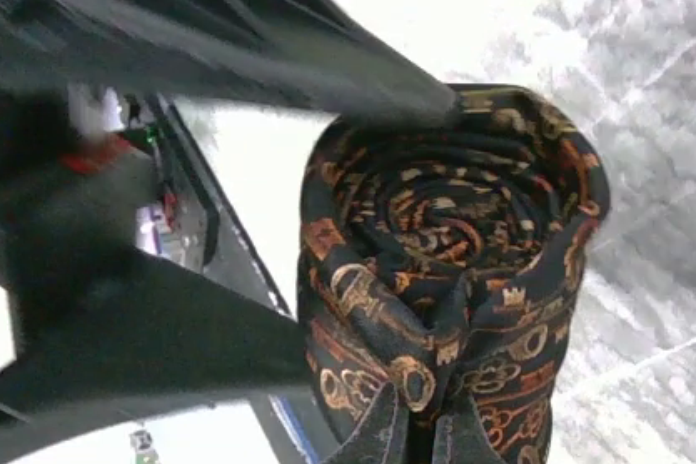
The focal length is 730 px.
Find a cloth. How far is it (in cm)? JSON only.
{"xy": [451, 212], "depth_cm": 15.7}
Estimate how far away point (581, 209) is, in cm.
14.1
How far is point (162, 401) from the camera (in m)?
0.195
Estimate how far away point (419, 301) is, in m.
0.134
